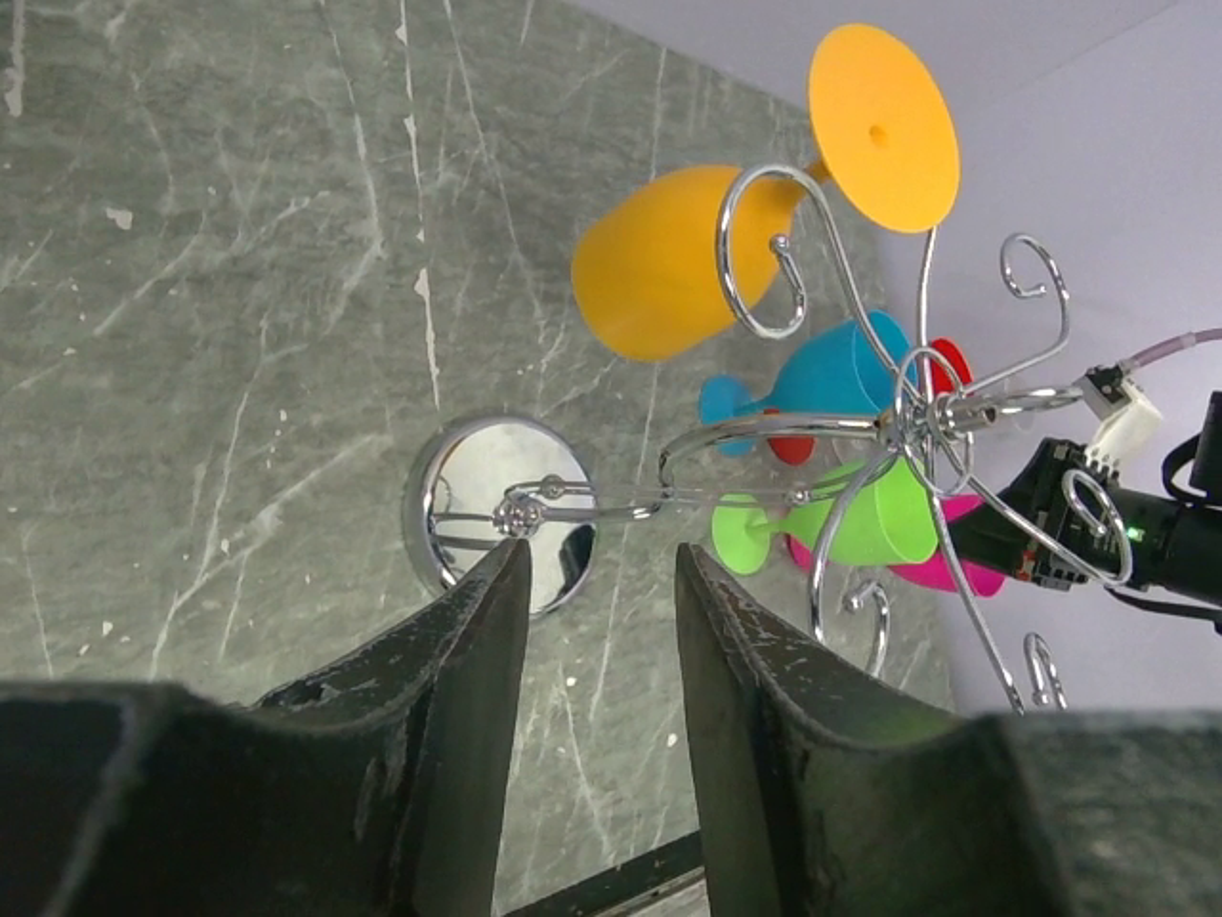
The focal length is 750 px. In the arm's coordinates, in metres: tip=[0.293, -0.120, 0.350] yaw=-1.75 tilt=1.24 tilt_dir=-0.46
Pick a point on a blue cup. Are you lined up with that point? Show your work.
Blue cup: at (833, 373)
Where the gripper would land if lowered straight down: (239, 625)
Gap right in the picture ≈ 0.349 m
Gap up in the picture ≈ 0.187 m
Picture right, in the arm's axes = (cos(yaw), sin(yaw)) = (cos(-1.75), sin(-1.75)) = (-0.178, -0.984)
Picture up, in the arm's axes = (-sin(yaw), cos(yaw)) = (0.984, -0.178)
Move = gap right × picture right + gap up × picture up = 0.349 × (-0.178, -0.984) + 0.187 × (0.984, -0.178) = (0.122, -0.377) m
Target = tip + move = (0.293, -0.120) + (0.122, -0.377) = (0.415, -0.497) m
Length of the move = √(0.122² + (-0.377)²) = 0.396 m
Lined up (within 0.02 m)? 0.396 ≥ 0.02, so no
